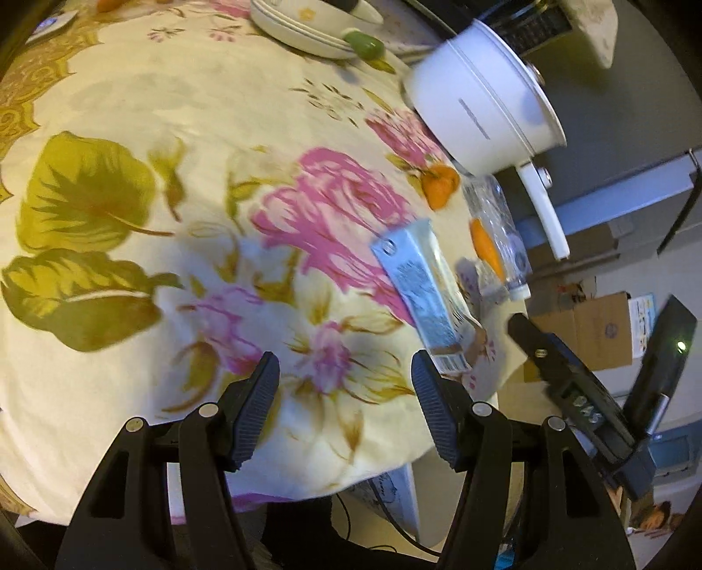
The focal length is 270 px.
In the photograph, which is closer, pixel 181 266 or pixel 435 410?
pixel 435 410

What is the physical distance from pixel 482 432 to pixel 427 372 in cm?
3.7

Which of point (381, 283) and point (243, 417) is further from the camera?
point (381, 283)

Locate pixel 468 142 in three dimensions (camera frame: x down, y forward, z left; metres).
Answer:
(-0.200, 0.299, -0.167)

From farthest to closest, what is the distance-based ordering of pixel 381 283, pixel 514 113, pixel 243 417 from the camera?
pixel 514 113 > pixel 381 283 > pixel 243 417

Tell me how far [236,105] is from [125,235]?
132 mm

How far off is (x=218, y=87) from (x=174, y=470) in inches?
10.25

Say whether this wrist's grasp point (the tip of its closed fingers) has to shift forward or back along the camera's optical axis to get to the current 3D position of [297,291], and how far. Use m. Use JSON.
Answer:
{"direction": "forward", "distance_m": 0.030}

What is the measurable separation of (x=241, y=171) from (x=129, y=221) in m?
0.079

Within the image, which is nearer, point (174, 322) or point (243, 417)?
point (243, 417)

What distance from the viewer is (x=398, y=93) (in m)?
0.319

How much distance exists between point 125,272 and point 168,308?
0.031m

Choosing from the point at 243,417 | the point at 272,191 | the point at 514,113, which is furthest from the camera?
the point at 514,113

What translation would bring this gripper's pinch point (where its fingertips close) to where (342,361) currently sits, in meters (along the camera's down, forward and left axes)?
(0.010, 0.036, 0.002)

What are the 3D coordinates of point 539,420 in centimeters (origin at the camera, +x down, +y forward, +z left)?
(81.1, 121.1, -120.6)

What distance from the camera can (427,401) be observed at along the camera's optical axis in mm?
95

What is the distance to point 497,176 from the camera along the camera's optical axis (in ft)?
1.754

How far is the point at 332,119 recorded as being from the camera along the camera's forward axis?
217 millimetres

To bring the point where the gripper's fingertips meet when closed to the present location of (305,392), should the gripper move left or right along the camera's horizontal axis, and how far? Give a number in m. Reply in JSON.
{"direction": "left", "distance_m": 0.023}

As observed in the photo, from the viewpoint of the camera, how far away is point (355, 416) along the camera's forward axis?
0.161 metres

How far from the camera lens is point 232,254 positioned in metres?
0.142

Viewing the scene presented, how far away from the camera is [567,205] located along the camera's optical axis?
1.300 feet

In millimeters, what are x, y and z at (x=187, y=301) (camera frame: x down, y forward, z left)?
(6, 122, 81)

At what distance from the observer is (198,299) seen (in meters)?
0.126

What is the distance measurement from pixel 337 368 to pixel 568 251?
0.499m

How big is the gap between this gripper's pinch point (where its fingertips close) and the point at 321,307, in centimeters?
4.7

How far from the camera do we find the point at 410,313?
202mm
